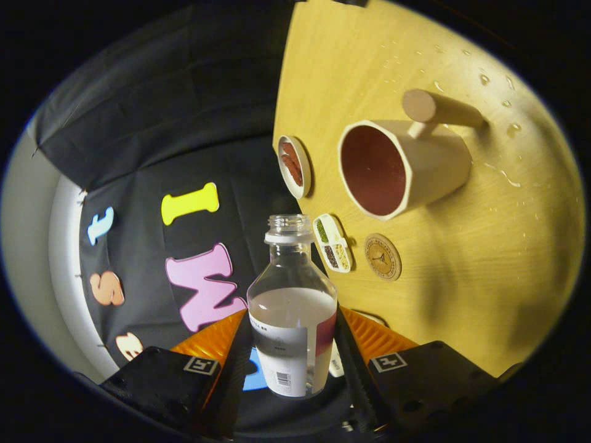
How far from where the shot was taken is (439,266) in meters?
0.193

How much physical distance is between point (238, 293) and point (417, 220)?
64.5cm

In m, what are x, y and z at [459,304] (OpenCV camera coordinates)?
(0.196, 0.110, 0.159)

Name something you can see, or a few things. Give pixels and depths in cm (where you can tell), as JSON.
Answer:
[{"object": "table", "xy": [451, 295], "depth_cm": 17.4}, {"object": "round coaster", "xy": [383, 257], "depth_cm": 31.2}, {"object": "cup", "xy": [402, 166]}, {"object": "bottle", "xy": [293, 308], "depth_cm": 10.5}]

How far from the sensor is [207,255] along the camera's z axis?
2.354ft

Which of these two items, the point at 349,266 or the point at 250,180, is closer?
the point at 349,266

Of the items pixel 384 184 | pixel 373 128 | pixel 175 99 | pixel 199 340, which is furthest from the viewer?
pixel 175 99

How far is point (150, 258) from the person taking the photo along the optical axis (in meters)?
0.700

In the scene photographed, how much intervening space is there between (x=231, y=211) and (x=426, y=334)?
0.789 metres

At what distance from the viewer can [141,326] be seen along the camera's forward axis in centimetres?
56.8

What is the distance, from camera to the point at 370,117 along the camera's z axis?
24.6 centimetres

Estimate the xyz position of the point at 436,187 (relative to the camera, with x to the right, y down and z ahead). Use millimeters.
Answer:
(91, -26, 106)

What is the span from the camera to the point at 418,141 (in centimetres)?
9.1

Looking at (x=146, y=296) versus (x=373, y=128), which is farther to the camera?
(x=146, y=296)

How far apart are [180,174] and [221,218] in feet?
1.281

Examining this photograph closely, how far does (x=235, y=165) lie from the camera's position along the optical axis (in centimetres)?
90.4

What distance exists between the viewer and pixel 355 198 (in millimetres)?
159

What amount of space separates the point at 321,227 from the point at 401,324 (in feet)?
1.141
